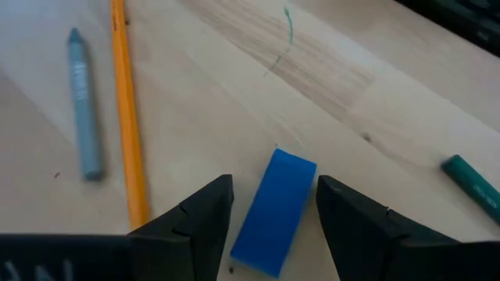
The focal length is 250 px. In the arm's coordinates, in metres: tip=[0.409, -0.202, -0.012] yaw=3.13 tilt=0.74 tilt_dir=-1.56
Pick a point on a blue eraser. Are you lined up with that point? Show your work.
Blue eraser: pixel (275, 201)
Spot straight below the gripper: (275, 187)
Error right in the image ≈ -0.002 m
Error up in the image ≈ -0.009 m
Image right, in the arm's axes = (cos(yaw), sin(yaw)) = (cos(3.13), sin(3.13)) = (-1.000, 0.012)
Image up, in the arm's axes = (-sin(yaw), cos(yaw)) = (-0.012, -1.000)
Move = error right × image right + error up × image up = -0.002 × (-1.000, 0.012) + (-0.009) × (-0.012, -1.000) = (0.002, 0.009) m
New position = tip + move = (0.409, -0.202) + (0.002, 0.009) = (0.411, -0.193) m
Distance to move = √(0.002² + 0.009²) = 0.009 m
Lined up (within 0.02 m)? 0.009 < 0.02, so yes
